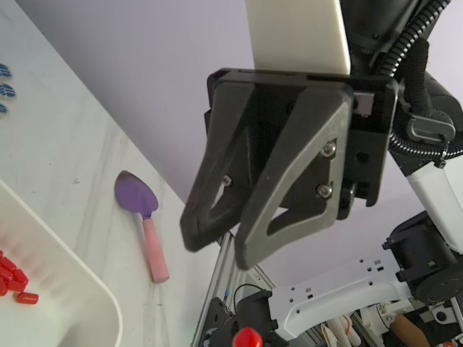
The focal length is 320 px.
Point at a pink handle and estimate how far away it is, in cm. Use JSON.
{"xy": [152, 243], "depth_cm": 54.6}
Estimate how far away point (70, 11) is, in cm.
64.4
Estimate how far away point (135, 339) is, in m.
0.45
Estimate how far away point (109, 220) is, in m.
0.52
